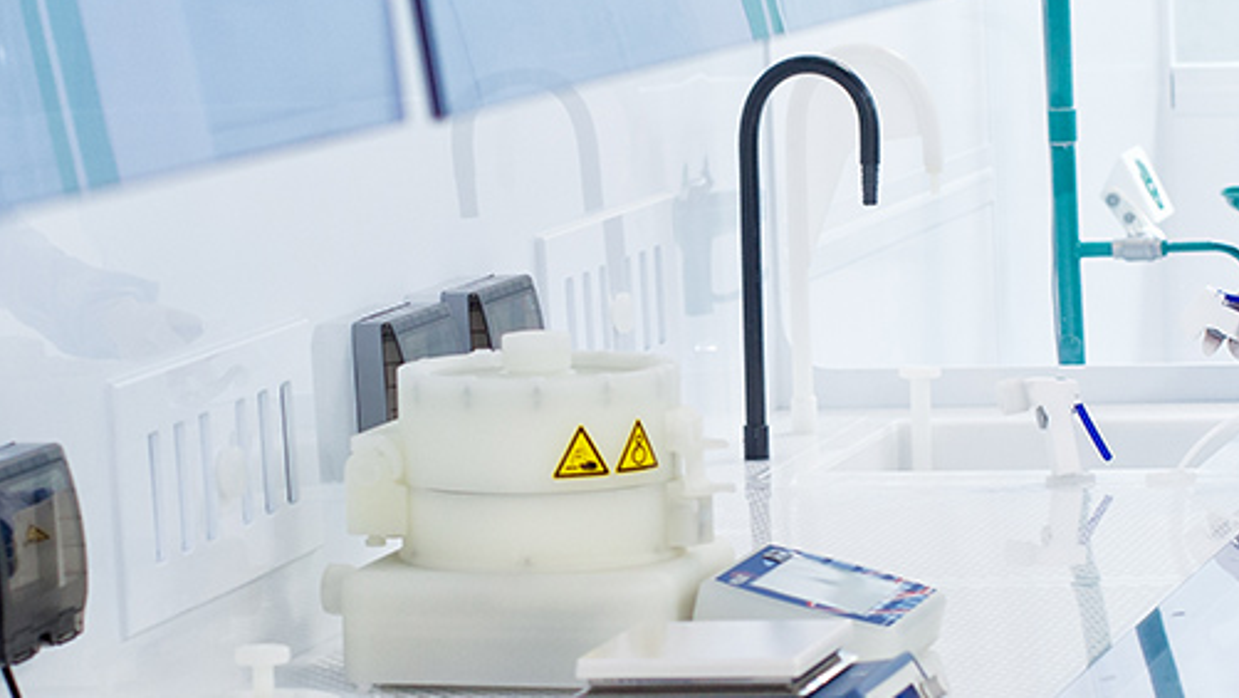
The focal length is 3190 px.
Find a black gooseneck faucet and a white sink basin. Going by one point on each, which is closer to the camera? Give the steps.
Black gooseneck faucet: at (755, 219), depth ≈ 252.5 cm
White sink basin: at (1114, 426), depth ≈ 330.7 cm
Depths: 252.5 < 330.7
Closer to the camera: black gooseneck faucet
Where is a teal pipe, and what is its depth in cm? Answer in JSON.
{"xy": [1069, 179], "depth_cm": 353.8}
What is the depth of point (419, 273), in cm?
237.9
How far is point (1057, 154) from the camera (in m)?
3.55
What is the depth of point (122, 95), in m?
1.95
